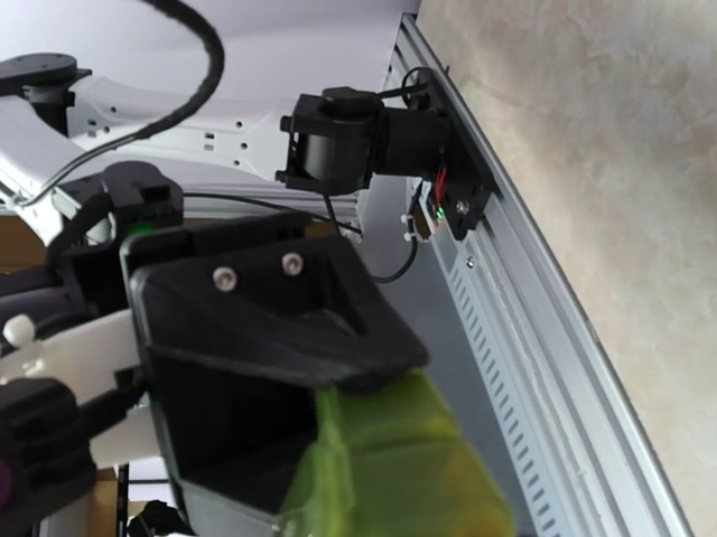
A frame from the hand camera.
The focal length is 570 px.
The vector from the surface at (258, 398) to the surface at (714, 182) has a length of 22.1 centimetres.
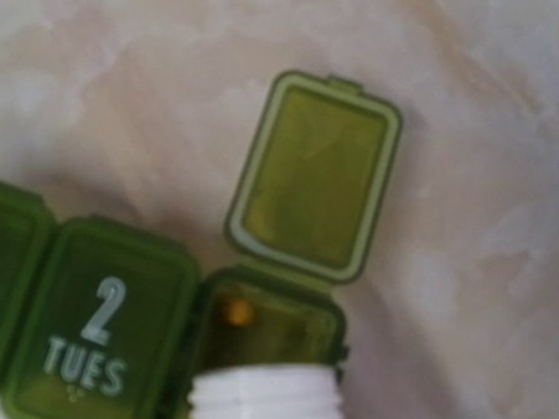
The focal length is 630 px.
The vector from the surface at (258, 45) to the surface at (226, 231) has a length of 5.4 centimetres.
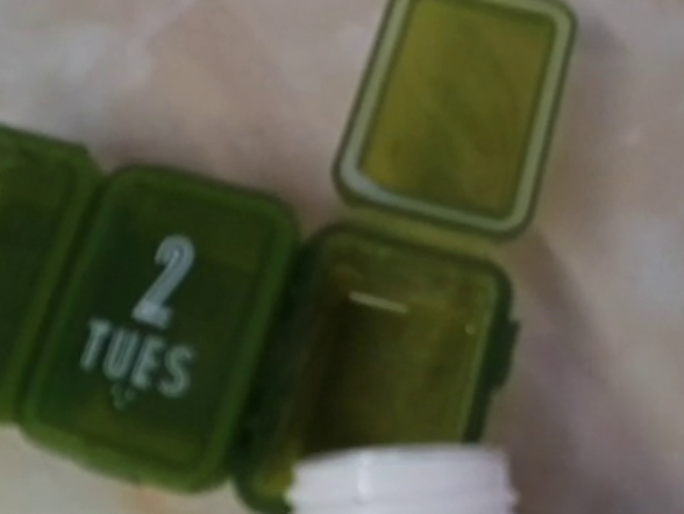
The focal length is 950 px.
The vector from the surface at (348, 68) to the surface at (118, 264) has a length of 5.7 centimetres.
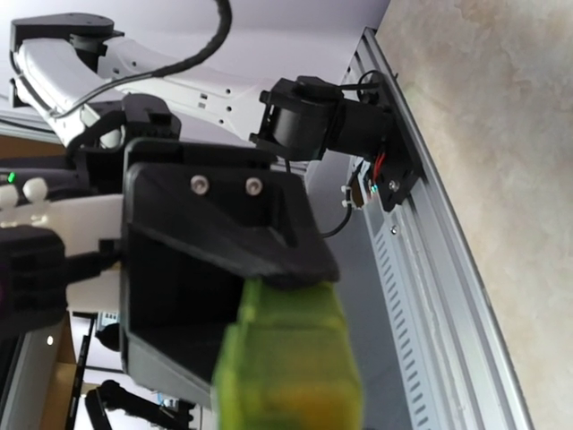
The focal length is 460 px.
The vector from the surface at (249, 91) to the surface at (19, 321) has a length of 35.5 centimetres.
